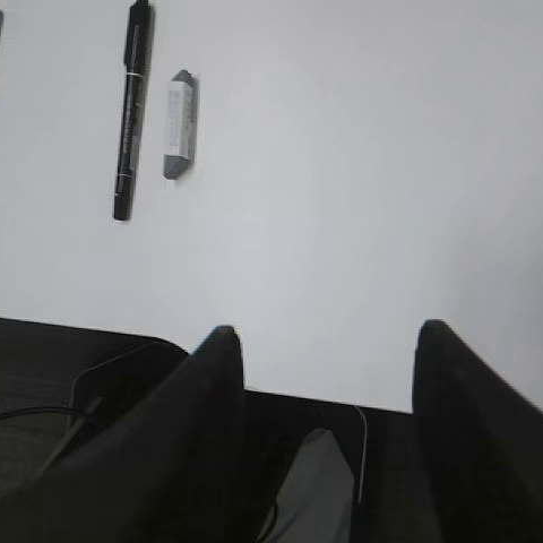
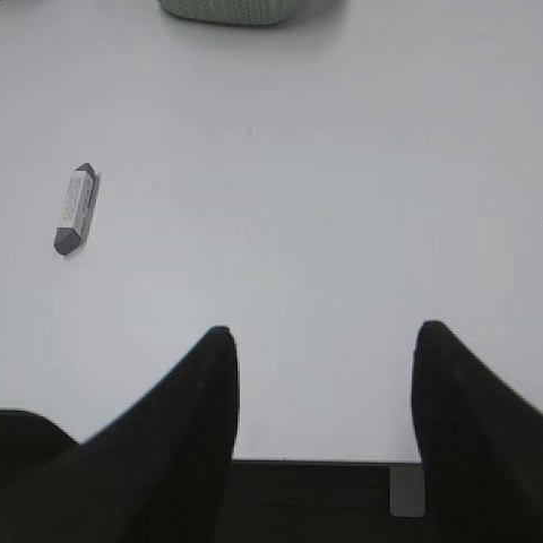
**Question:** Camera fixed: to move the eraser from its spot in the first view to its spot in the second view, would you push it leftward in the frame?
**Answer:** yes

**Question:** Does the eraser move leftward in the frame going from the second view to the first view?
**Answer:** no

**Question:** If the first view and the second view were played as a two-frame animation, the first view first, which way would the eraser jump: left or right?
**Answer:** left

